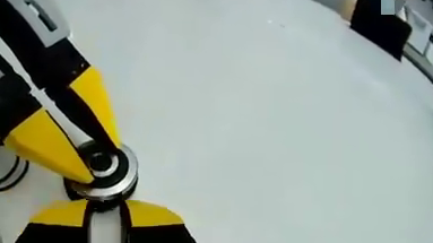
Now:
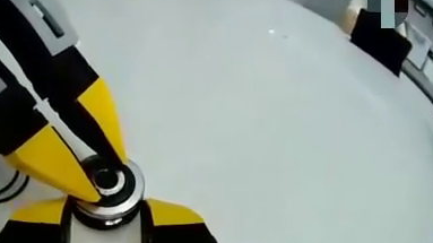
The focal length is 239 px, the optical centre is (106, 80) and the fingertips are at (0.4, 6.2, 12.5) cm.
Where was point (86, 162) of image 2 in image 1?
[82, 147]
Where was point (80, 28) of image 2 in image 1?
[74, 23]
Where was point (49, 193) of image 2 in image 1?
[49, 179]
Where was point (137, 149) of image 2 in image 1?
[131, 136]
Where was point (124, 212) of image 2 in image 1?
[117, 193]
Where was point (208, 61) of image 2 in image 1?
[203, 51]
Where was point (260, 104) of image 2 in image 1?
[256, 91]
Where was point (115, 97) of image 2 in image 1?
[109, 87]
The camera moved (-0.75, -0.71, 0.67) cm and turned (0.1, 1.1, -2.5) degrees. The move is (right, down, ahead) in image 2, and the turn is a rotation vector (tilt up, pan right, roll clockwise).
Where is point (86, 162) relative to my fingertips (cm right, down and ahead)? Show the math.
Match in image 1: (82, 147)
Lens distortion: small
Corrected for the turn = (82, 147) rotated by (-0.1, -1.1, 2.5) degrees = (74, 146)
Parallax in y = 146 - 162 = -16 px
Pixels from centre = 146 - 80 = 66 px
Depth = (focal length * move down - pixels from centre * move ahead) / parallax = (239 * (-0.71) - 66 * 0.67) / (-16) = (-169.69 - 44.22) / (-16) = -213.91 / (-16) = 13.4 cm
Right of the camera: about -1.2 cm
Down from the camera: about 4.8 cm
Offset = (right, down, depth) - fingertips = (-1.2, 4.8, 13.4) - (0.4, 6.2, 12.5) = (-1.6, -1.4, 0.9) cm
Is that point where the fingertips would close? maybe
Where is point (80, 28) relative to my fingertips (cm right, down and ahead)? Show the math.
Match in image 1: (74, 23)
Lens distortion: small
Corrected for the turn = (74, 23) rotated by (-0.1, -1.1, 2.5) degrees = (72, 22)
Parallax in x = 72 - 80 = -8 px, too small to triangulate
Depth: about 34.0 cm
Right of the camera = (x - centre x) * depth / focal length = (80 - 106) * 34.0 / 239 = -3.7 cm
Down from the camera = (y - centre y) * depth / focal length = (28 - 80) * 34.0 / 239 = -7.4 cm
Offset = (right, down, depth) - fingertips = (-3.7, -7.4, 34.0) - (0.4, 6.2, 12.5) = (-4.1, -13.6, 21.5) cm
Is that point where the fingertips would close? no
